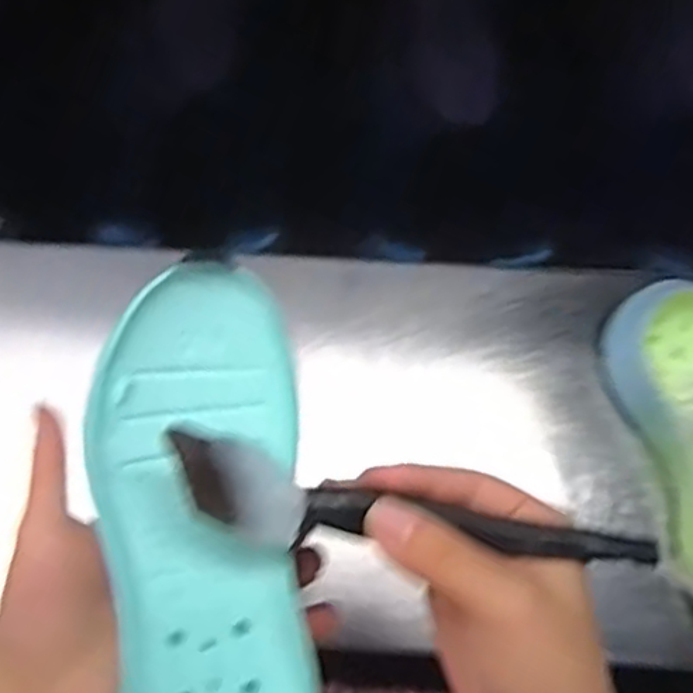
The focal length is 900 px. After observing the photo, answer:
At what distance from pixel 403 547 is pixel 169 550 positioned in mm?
96

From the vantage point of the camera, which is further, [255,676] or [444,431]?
[444,431]

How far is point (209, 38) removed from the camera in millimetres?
660

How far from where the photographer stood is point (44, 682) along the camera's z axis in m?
0.34

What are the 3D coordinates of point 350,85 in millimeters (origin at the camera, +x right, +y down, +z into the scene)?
(2, -195, 673)

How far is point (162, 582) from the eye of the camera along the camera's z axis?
335mm

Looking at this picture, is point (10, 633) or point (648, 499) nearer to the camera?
point (10, 633)

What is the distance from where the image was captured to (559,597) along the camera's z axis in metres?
0.30

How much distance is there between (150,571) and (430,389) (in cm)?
27.4

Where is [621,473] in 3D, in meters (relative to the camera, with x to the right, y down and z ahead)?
(0.165, 0.077, 0.556)

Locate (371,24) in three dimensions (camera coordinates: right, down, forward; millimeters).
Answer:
(17, -235, 660)

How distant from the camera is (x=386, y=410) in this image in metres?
0.56

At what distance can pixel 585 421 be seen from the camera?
0.56m

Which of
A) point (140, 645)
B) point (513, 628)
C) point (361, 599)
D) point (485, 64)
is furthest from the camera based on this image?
point (485, 64)

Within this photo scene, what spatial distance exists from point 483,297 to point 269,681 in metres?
0.32

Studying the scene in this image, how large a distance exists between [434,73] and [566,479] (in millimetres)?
310

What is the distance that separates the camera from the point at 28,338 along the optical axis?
569mm

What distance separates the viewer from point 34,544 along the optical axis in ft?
1.09

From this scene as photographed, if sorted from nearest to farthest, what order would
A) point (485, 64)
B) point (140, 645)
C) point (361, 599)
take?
point (140, 645), point (361, 599), point (485, 64)

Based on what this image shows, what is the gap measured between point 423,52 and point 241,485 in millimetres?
449

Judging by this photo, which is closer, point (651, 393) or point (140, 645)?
point (140, 645)

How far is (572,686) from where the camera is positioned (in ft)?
0.99
